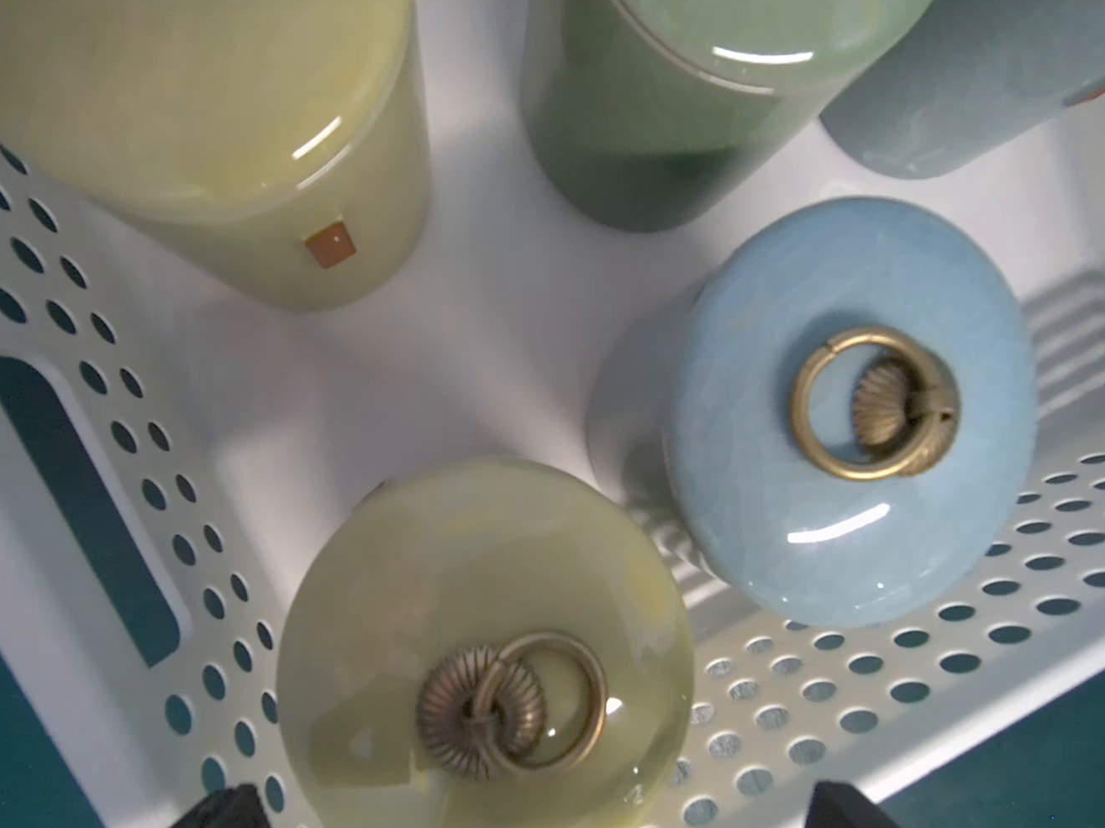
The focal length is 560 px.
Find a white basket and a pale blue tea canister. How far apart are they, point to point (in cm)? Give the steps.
White basket: at (294, 409), depth ~ 17.6 cm
Pale blue tea canister: at (815, 409), depth ~ 10.0 cm
Difference across the image ~ 12.5 cm
Depth difference = 17.6 - 10.0 = 7.6 cm
Distance = sqrt(difference across the image**2 + depth difference**2) = sqrt(12.5**2 + 7.6**2) = 14.6 cm
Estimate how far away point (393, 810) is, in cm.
10.0
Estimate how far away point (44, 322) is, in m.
0.131
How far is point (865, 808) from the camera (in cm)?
8.3
